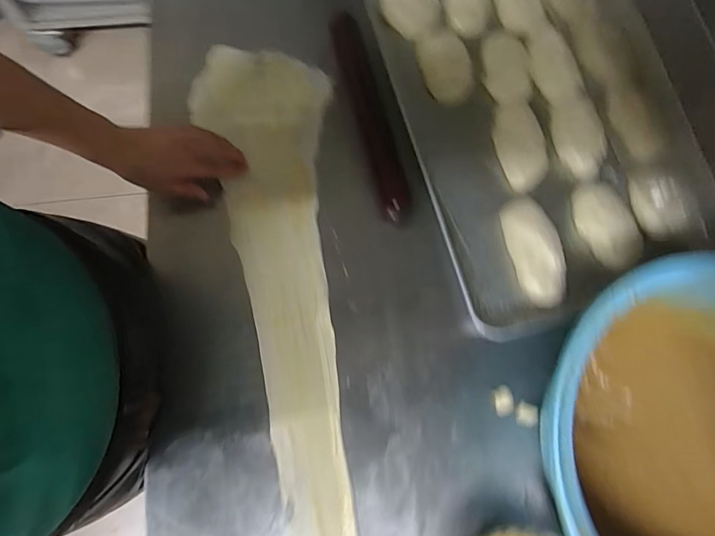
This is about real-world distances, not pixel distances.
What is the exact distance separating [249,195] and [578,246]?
445 millimetres

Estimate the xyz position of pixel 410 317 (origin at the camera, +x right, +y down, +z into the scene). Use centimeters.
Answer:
(6.7, 6.3, 53.1)

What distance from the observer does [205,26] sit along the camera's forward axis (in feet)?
2.824

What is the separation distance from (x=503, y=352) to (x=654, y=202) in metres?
0.281

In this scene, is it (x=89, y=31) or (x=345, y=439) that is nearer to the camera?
(x=345, y=439)

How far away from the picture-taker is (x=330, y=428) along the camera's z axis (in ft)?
1.589

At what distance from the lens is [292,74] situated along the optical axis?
24.02 inches

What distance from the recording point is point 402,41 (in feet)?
2.127

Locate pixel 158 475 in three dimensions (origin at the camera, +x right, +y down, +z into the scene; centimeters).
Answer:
(-21.6, 22.6, 46.4)

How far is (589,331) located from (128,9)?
6.002 ft

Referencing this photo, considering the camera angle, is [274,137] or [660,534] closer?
[660,534]

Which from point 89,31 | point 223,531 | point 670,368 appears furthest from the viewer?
point 89,31

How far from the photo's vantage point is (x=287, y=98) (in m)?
0.602

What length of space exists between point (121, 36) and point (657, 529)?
80.53 inches

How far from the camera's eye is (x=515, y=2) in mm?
661

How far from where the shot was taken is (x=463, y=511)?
0.475 m

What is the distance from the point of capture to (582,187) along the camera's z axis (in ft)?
1.893

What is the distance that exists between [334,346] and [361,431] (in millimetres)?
102

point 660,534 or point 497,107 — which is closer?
point 660,534

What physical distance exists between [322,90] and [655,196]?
0.469 m

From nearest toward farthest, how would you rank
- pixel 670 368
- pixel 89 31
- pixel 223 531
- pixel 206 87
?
1. pixel 223 531
2. pixel 670 368
3. pixel 206 87
4. pixel 89 31

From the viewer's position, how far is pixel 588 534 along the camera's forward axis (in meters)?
0.347

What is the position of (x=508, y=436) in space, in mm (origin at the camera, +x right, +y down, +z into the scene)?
(175, 196, 489)
